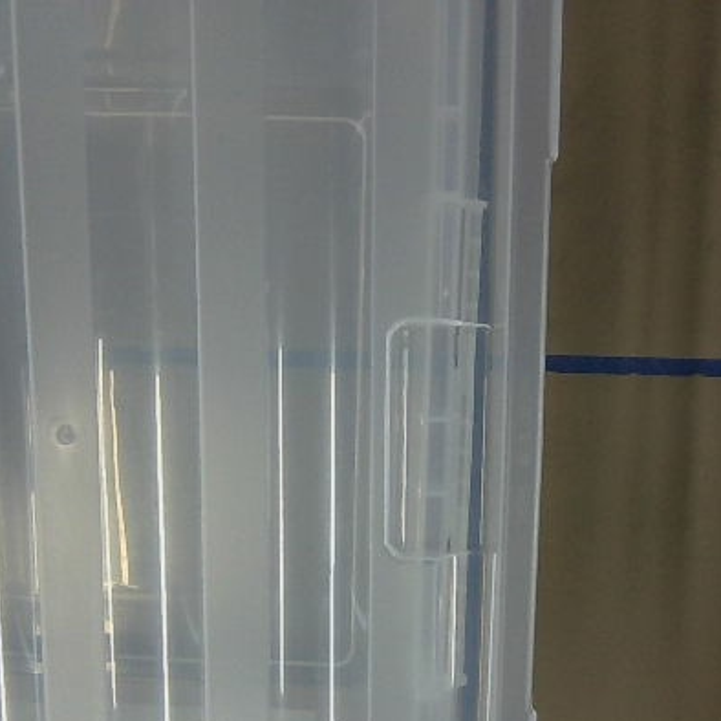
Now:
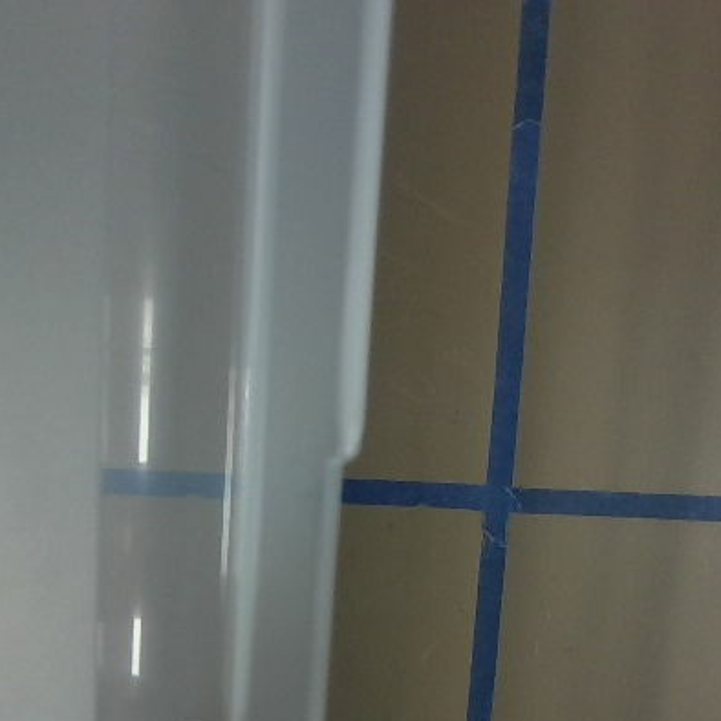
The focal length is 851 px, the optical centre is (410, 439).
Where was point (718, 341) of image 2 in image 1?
out of view
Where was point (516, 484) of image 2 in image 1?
out of view
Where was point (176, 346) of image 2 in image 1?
[693, 274]
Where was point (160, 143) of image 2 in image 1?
[691, 142]
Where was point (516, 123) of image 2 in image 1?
out of view
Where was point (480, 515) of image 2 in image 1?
out of view
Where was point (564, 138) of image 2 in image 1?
out of view
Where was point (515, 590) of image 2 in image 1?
out of view
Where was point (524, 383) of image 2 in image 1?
out of view
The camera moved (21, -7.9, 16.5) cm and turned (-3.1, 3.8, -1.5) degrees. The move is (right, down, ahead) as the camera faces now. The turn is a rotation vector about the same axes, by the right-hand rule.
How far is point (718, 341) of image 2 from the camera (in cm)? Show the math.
In image 1: out of view, so can't triangulate
Depth by eye ≈ 31.6 cm
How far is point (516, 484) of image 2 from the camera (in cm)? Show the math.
In image 1: out of view, so can't triangulate
Depth by eye ≈ 32.3 cm
